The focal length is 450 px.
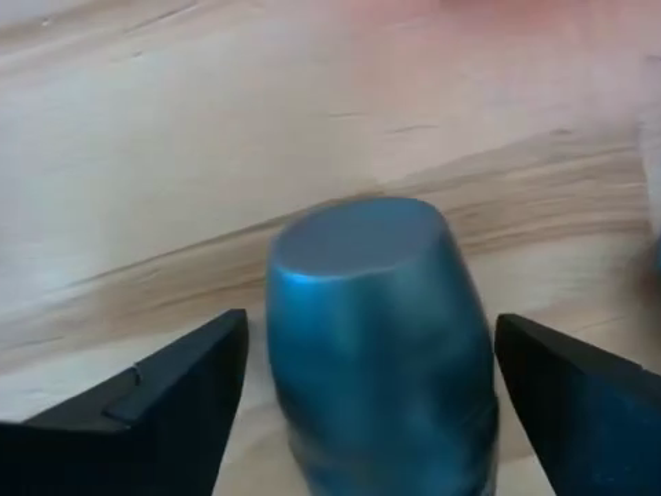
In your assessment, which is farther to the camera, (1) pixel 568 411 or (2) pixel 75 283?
(2) pixel 75 283

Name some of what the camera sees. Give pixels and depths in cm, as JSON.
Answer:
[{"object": "dark grey bottle", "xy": [378, 345], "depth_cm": 8.8}]

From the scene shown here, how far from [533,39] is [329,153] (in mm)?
57

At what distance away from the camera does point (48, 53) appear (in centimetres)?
10.0

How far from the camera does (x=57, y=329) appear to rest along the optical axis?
0.114 meters

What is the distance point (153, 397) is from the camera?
0.208 ft

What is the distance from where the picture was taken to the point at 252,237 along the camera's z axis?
11.3 cm

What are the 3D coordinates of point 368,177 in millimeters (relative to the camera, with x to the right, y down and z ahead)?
(10, -18, 112)

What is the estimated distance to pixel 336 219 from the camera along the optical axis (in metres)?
0.106

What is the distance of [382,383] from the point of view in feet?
0.290

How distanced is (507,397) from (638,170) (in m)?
0.071

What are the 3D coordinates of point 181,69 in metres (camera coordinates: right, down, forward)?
(-0.035, -0.041, 0.104)

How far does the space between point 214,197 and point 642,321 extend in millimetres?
125

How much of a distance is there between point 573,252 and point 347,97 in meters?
0.074

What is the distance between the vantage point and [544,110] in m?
0.112

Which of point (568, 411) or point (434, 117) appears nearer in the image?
point (568, 411)

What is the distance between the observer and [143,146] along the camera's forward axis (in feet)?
0.349
